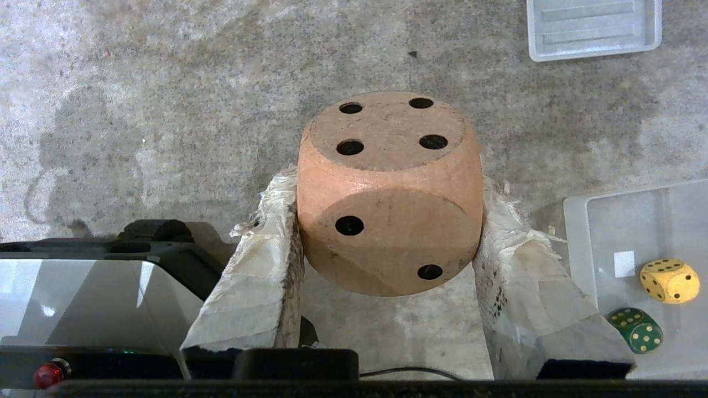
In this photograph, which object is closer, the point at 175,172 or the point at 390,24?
the point at 390,24

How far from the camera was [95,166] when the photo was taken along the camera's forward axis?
1.983 feet

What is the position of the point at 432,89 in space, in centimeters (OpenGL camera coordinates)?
(12.1, 17.6, -55.3)

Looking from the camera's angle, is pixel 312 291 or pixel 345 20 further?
pixel 312 291

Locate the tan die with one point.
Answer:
(390, 194)

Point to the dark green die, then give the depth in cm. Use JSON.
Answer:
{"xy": [636, 330], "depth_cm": 52.8}

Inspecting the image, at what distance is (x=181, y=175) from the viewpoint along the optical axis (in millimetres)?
596

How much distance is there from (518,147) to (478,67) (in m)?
0.138

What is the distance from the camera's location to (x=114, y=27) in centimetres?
57.5

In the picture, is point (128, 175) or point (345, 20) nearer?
point (345, 20)

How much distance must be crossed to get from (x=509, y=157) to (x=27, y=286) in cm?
62.4

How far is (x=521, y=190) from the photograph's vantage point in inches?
22.16

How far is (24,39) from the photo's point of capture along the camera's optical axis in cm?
58.7

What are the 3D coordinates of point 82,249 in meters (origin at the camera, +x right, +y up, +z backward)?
(-0.278, -0.047, -0.365)

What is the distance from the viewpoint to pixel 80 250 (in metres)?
0.362

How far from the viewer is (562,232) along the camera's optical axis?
56.9 centimetres

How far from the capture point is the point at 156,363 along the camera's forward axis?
379 millimetres

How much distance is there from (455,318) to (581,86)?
41.4 centimetres

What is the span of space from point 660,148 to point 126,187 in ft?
2.828

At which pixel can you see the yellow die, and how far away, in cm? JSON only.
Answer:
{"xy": [669, 280], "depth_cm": 51.6}
